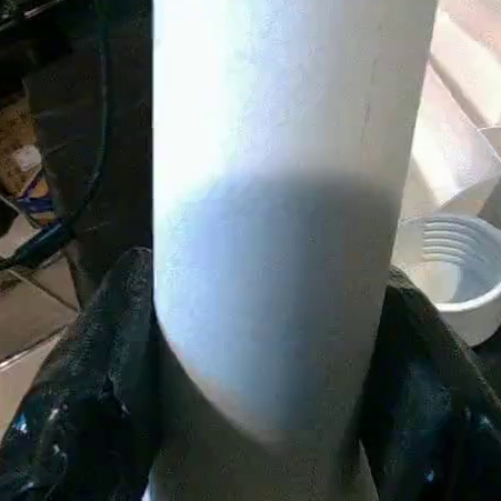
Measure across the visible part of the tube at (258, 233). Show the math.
Physical span ≈ 3.9 cm
Endpoints: (155, 233), (394, 234)
Apparent span = √((394 − 155)² + (234 − 233)²) = 239 px
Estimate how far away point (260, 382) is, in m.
0.070
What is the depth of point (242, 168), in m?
0.062
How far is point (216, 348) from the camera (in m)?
0.070
